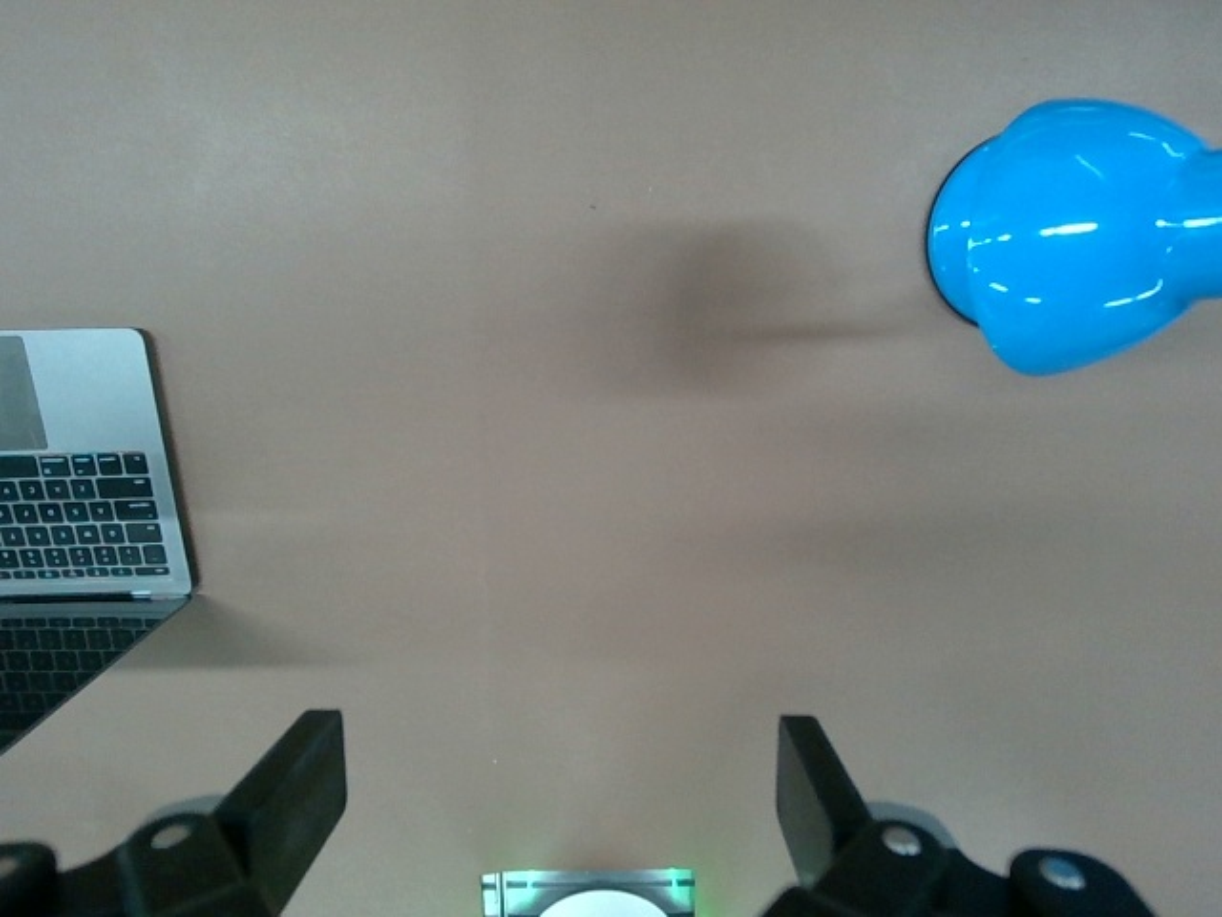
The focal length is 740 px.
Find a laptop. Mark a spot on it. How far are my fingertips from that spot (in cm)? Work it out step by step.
Where the fingertips would meet: at (567, 730), depth ≈ 16.4 cm
Laptop: at (96, 564), depth ≈ 57.3 cm
Ahead = object depth - fingertip depth = 57.3 - 16.4 = 40.9 cm
Right of the fingertips ≈ -39.6 cm
Down from the fingertips ≈ 2.1 cm
Straight-line distance = √(ahead² + right² + down²) = √(40.9² + (-39.6)² + 2.1²) = 57.0 cm
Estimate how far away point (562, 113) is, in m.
0.500
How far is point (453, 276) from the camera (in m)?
0.528
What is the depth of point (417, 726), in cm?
62.8
